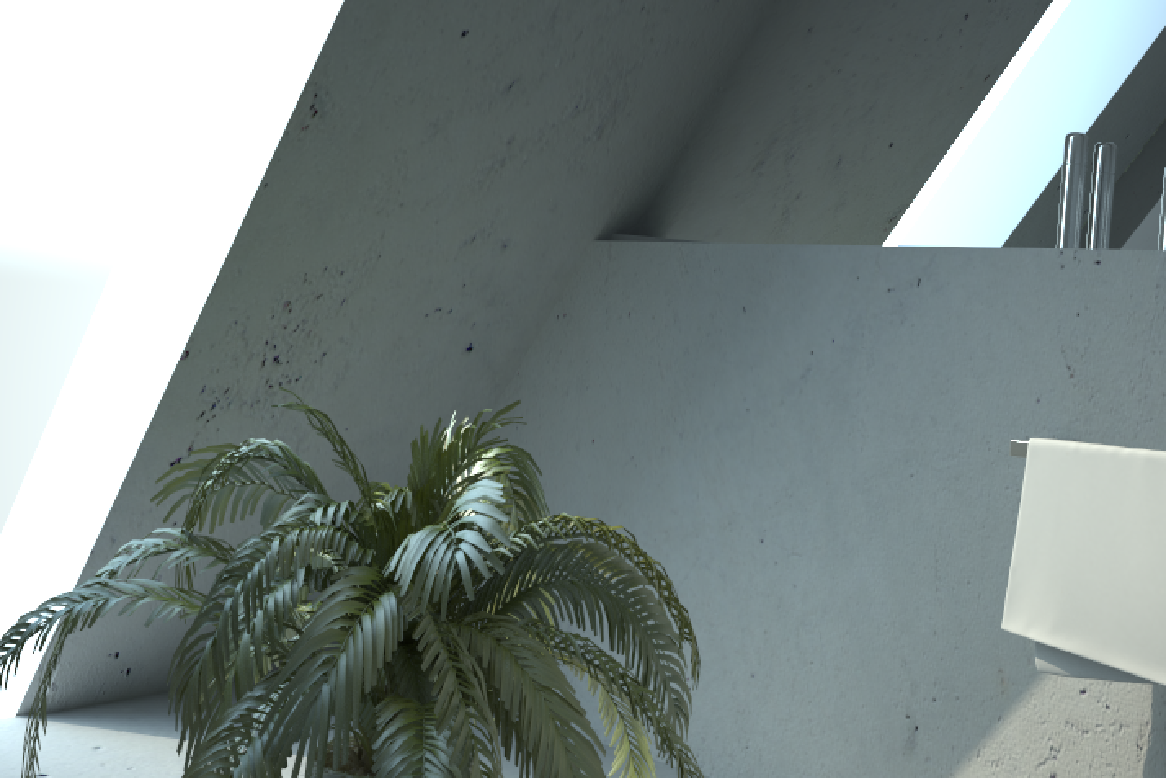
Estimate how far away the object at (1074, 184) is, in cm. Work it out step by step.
Edges: (1077, 132), (1069, 249)
True span ≈ 22.8 cm
Span in the image = √((1077 - 1069)² + (249 - 132)²) = 117 px
Focal length ≈ 1450 px
Distance = focal length · true span / span in the image = 1450 · 22.8 / 117 = 282.6 cm
